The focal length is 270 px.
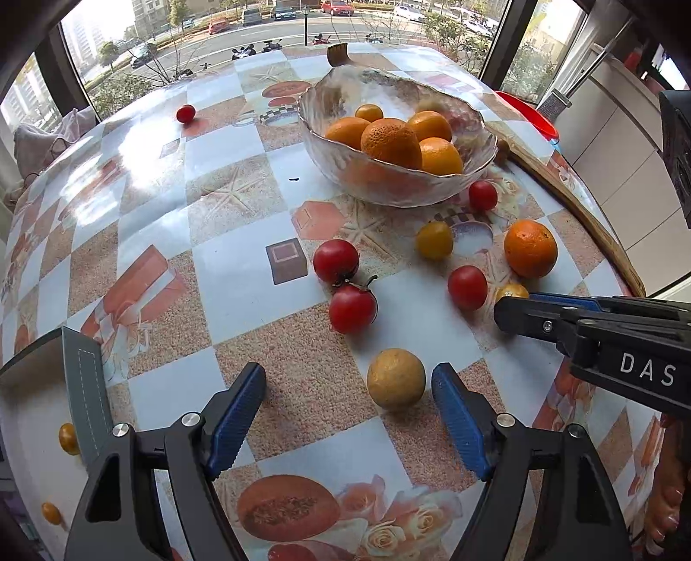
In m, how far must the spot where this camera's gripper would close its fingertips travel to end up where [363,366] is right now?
0.008

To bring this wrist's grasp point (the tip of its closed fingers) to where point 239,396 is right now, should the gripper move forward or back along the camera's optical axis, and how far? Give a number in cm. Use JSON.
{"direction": "back", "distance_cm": 4.4}

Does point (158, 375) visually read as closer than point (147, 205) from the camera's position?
Yes

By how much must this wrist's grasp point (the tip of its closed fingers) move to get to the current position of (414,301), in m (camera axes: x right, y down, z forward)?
(0.036, -0.031, 0.011)

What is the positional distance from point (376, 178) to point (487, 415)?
0.113 m

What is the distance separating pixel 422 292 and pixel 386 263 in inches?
1.01

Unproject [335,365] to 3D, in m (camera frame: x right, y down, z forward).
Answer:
(-0.006, 0.035, 0.127)

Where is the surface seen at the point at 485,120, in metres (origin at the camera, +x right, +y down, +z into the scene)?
(0.152, -0.193, 0.219)

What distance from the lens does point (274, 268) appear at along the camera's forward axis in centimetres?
14.3

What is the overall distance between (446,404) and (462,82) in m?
0.386

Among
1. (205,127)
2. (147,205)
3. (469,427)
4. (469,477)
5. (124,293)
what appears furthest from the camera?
(205,127)

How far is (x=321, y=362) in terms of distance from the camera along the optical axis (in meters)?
0.127

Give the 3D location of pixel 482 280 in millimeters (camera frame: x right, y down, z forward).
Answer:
(71, -8, 129)

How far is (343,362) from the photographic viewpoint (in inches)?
5.05

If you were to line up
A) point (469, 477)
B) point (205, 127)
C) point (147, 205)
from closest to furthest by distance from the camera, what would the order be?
point (469, 477), point (147, 205), point (205, 127)

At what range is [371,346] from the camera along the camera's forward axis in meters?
0.132

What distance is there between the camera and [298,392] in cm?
12.1

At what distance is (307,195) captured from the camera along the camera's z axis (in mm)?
162

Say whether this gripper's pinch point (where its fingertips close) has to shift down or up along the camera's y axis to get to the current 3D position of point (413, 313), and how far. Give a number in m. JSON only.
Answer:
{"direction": "up", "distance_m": 0.025}

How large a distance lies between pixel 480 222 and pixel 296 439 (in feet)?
0.577

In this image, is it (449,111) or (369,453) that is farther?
(449,111)

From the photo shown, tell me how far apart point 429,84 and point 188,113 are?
0.902ft

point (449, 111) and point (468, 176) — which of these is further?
point (449, 111)

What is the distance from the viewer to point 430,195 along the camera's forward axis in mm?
132

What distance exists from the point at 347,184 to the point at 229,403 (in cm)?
11.9

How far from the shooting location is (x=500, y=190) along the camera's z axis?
0.590 feet

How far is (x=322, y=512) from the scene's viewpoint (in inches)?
3.93
